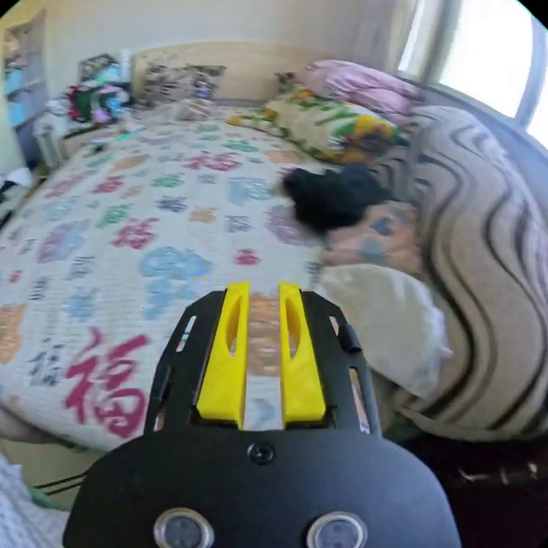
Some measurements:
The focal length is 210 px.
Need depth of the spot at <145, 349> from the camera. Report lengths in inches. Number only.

11.4

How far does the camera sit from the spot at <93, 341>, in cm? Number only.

27.6

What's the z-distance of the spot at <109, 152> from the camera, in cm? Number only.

77.7

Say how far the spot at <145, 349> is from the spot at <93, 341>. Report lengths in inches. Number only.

4.3

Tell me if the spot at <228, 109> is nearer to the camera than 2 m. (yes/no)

Yes

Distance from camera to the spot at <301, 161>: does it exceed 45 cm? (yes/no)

Yes

